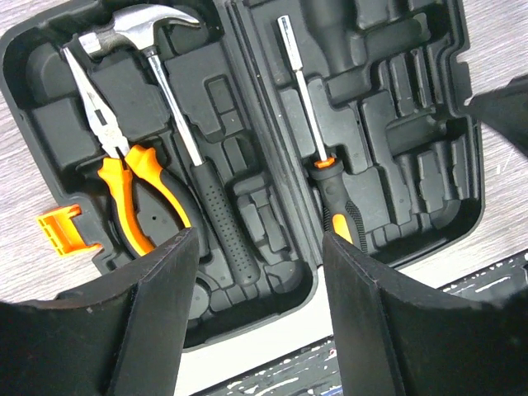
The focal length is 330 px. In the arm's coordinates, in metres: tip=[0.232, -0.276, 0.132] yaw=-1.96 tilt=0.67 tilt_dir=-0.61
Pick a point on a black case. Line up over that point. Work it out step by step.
Black case: at (389, 87)
Going straight down, the gripper lands at: (239, 195)
Offset right in the image ≈ 0.113 m
Offset up in the image ≈ 0.079 m
Image right, in the arm's axes = (cos(yaw), sin(yaw)) = (cos(-1.96), sin(-1.96)) = (-0.379, -0.925)
Image up, in the arm's axes = (-sin(yaw), cos(yaw)) = (0.925, -0.379)
Move = offset right × image right + offset up × image up = 0.113 × (-0.379, -0.925) + 0.079 × (0.925, -0.379) = (0.030, -0.134) m
Target = tip + move = (0.232, -0.276) + (0.030, -0.134) = (0.262, -0.410) m
Distance to move = √(0.030² + (-0.134)²) = 0.137 m
Lined up to begin with (within 0.02 m)? 0.137 ≥ 0.02, so no
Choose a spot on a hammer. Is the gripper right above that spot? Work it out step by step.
Hammer: at (133, 26)
Going straight down, the gripper lands at: (239, 195)
Offset right in the image ≈ -0.065 m
Offset up in the image ≈ 0.109 m
Image right, in the arm's axes = (cos(yaw), sin(yaw)) = (cos(-1.96), sin(-1.96)) = (-0.379, -0.925)
Image up, in the arm's axes = (-sin(yaw), cos(yaw)) = (0.925, -0.379)
Move = offset right × image right + offset up × image up = -0.065 × (-0.379, -0.925) + 0.109 × (0.925, -0.379) = (0.125, 0.019) m
Target = tip + move = (0.232, -0.276) + (0.125, 0.019) = (0.357, -0.257) m
Distance to move = √(0.125² + 0.019²) = 0.126 m
Lined up (within 0.02 m)? 0.126 ≥ 0.02, so no
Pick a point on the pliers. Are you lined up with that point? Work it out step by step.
Pliers: at (142, 162)
Going straight down, the gripper lands at: (239, 195)
Offset right in the image ≈ -0.065 m
Offset up in the image ≈ 0.024 m
Image right, in the arm's axes = (cos(yaw), sin(yaw)) = (cos(-1.96), sin(-1.96)) = (-0.379, -0.925)
Image up, in the arm's axes = (-sin(yaw), cos(yaw)) = (0.925, -0.379)
Move = offset right × image right + offset up × image up = -0.065 × (-0.379, -0.925) + 0.024 × (0.925, -0.379) = (0.047, 0.051) m
Target = tip + move = (0.232, -0.276) + (0.047, 0.051) = (0.279, -0.225) m
Distance to move = √(0.047² + 0.051²) = 0.069 m
Lined up (within 0.02 m)? 0.069 ≥ 0.02, so no
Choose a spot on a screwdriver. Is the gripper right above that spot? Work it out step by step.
Screwdriver: at (341, 212)
Going straight down, the gripper lands at: (239, 195)
Offset right in the image ≈ 0.078 m
Offset up in the image ≈ -0.014 m
Image right, in the arm's axes = (cos(yaw), sin(yaw)) = (cos(-1.96), sin(-1.96)) = (-0.379, -0.925)
Image up, in the arm's axes = (-sin(yaw), cos(yaw)) = (0.925, -0.379)
Move = offset right × image right + offset up × image up = 0.078 × (-0.379, -0.925) + (-0.014) × (0.925, -0.379) = (-0.043, -0.067) m
Target = tip + move = (0.232, -0.276) + (-0.043, -0.067) = (0.189, -0.343) m
Distance to move = √((-0.043)² + (-0.067)²) = 0.080 m
Lined up (within 0.02 m)? 0.080 ≥ 0.02, so no
